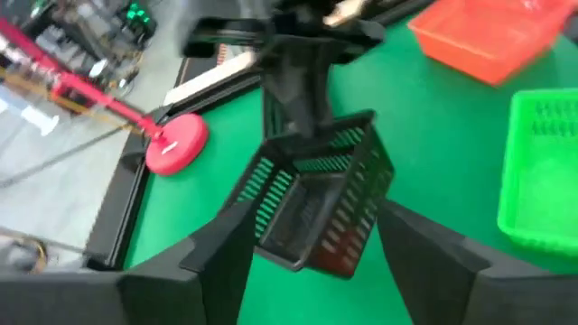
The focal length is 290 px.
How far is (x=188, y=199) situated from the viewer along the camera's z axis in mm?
521

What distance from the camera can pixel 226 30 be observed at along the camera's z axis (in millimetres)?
211

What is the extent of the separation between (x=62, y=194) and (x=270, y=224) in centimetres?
304.4

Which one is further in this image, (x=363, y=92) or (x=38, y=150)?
(x=38, y=150)

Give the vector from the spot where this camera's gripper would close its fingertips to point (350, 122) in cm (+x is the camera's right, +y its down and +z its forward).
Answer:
(3.3, -5.0, 10.4)

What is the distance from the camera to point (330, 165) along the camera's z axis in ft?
0.877

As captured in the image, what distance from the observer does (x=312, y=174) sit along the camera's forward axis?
0.957ft

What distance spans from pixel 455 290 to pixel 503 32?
0.496m

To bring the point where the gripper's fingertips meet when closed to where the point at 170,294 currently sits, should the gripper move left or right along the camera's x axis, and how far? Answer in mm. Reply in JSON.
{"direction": "left", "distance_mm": 30}

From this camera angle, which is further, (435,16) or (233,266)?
(435,16)

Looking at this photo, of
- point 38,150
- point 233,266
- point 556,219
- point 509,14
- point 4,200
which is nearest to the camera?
point 233,266

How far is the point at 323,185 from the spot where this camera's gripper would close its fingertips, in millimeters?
167

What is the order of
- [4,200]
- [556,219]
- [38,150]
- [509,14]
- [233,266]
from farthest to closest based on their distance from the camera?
[38,150] > [4,200] > [509,14] > [556,219] > [233,266]

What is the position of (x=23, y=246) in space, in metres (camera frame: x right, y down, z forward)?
(-2.108, 0.643, 2.275)

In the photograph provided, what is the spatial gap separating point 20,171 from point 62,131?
619mm

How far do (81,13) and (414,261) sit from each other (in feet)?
15.350

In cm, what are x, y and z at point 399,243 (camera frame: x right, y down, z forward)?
(3.3, 2.4, 8.8)

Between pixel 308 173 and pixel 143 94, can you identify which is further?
pixel 143 94

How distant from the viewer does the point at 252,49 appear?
0.780 ft

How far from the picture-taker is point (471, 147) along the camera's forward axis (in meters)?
0.343

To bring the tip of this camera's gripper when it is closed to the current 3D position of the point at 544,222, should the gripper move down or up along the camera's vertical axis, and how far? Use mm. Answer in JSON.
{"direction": "down", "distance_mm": 34}

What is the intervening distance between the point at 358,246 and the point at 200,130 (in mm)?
474

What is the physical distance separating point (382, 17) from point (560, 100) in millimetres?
369

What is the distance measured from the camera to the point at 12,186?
3.158 m

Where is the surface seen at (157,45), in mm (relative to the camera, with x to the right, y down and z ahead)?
(-1814, -1621, 3937)

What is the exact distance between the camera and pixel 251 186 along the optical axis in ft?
0.921

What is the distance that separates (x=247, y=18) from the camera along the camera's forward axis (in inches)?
8.65
